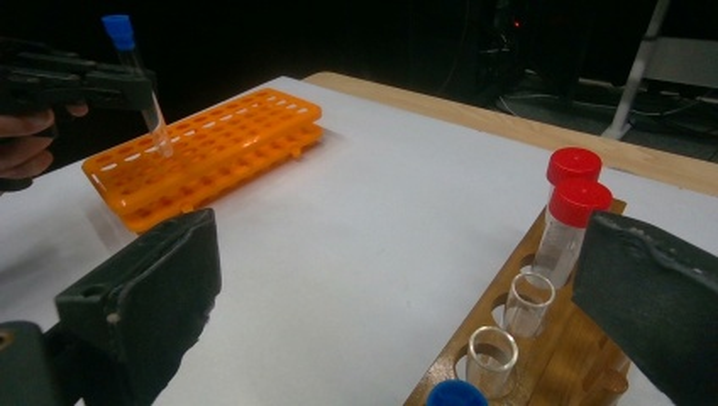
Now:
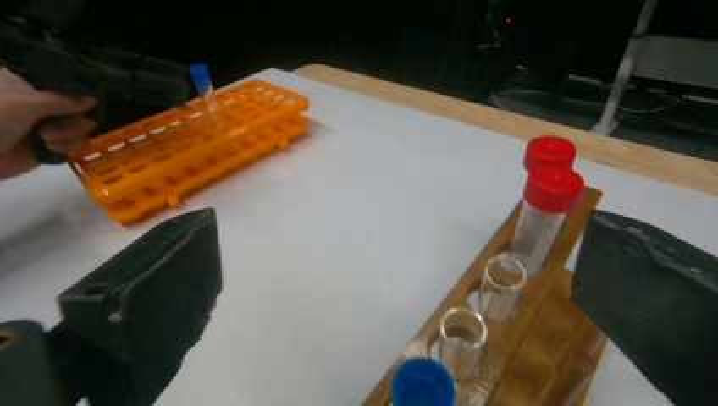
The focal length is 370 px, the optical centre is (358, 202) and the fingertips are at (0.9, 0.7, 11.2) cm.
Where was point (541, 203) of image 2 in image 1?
[568, 218]
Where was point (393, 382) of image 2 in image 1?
[427, 404]
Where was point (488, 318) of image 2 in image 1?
[514, 335]
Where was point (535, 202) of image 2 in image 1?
[562, 216]
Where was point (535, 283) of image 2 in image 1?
[562, 298]
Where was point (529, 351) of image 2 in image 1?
[554, 366]
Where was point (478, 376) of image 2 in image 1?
[507, 395]
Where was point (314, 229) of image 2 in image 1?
[328, 239]
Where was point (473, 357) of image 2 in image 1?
[503, 377]
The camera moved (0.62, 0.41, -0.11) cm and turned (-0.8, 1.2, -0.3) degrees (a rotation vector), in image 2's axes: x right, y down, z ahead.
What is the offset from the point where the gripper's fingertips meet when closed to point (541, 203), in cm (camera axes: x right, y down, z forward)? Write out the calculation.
Match in image 1: (568, 218)
Lens distortion: small
Corrected for the turn = (568, 218) rotated by (0.8, -1.2, 0.3) degrees = (558, 214)
Shift in x = 558 - 541 = 17 px
Pixels from centre = 558 - 358 = 200 px
Depth = (focal length × move right - pixels from centre × move ahead) / shift = (370 × 0.62 - 200 × (-0.11)) / 17 = (229.4 - (-22)) / 17 = 251.4 / 17 = 14.8 cm
Right of the camera = (x - centre x) × depth / focal length = (541 - 358) × 14.8 / 370 = 7.3 cm
Down from the camera = (y - centre y) × depth / focal length = (203 - 202) × 14.8 / 370 = 0.0 cm
From the fingertips = (right, down, depth) - fingertips = (7.3, 0.0, 14.8) - (0.9, 0.7, 11.2) = (6.4, -0.7, 3.6) cm
Between the fingers? no
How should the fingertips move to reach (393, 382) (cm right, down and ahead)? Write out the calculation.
Match in image 1: (427, 404)
Lens distortion: small
Corrected for the turn = (427, 404) rotated by (0.8, -1.2, 0.3) degrees = (417, 397)
Shift in x = 417 - 393 = 24 px
Pixels from centre = 417 - 358 = 59 px
Depth = (focal length × move right - pixels from centre × move ahead) / shift = (370 × 0.62 - 59 × (-0.11)) / 24 = (229.4 - (-6.49)) / 24 = 235.89 / 24 = 9.8 cm
Right of the camera = (x - centre x) × depth / focal length = (393 - 358) × 9.8 / 370 = 0.9 cm
Down from the camera = (y - centre y) × depth / focal length = (382 - 202) × 9.8 / 370 = 4.8 cm
From the fingertips = (right, down, depth) - fingertips = (0.9, 4.8, 9.8) - (0.9, 0.7, 11.2) = (0.0, 4.1, -1.4) cm
Between the fingers? no
